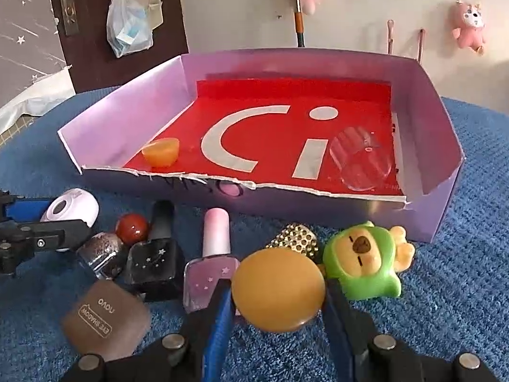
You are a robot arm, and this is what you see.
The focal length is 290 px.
Turn the picture upside down. Is the green toy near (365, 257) now to the left or right of the black bottle near (153, 272)? Left.
Which side of centre would the green toy appear on in a copy of this photo wrongly mirrored left-to-right twice, right or left? Right.
Is it wrong to say the orange disc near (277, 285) isn't to the left of the black bottle near (153, 272)? No.
